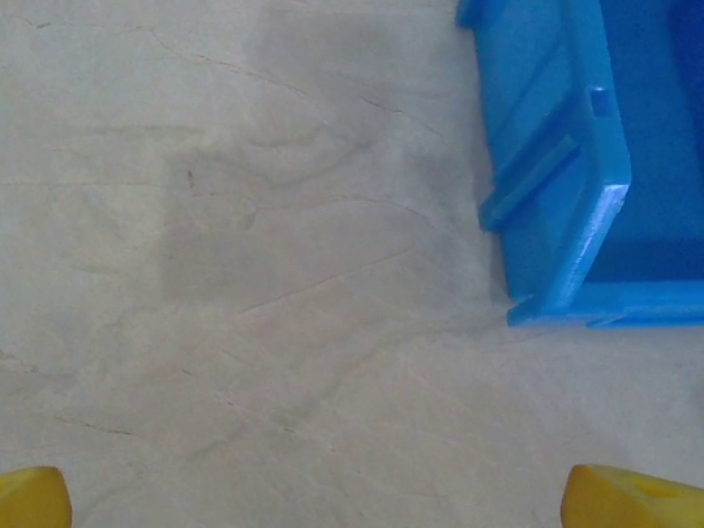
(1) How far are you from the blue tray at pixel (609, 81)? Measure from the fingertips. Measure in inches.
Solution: 7.2 in.
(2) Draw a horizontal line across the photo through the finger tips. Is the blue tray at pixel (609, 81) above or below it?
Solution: Above.
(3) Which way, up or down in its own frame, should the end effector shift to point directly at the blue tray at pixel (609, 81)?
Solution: Up.
